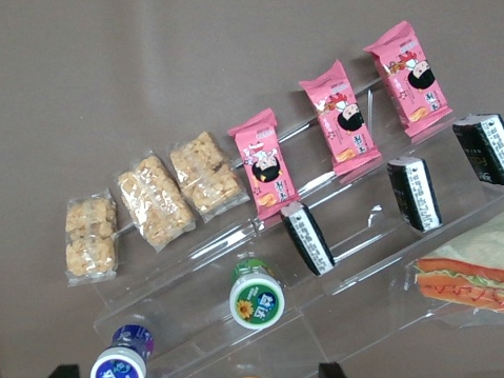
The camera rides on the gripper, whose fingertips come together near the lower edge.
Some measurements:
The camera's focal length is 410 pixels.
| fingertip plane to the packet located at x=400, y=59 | 33.7 cm |
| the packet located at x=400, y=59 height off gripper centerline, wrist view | up by 20.6 cm |
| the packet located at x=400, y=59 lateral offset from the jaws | right by 20.5 cm |
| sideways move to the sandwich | right by 23.1 cm |
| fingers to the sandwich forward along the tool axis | 17.8 cm |
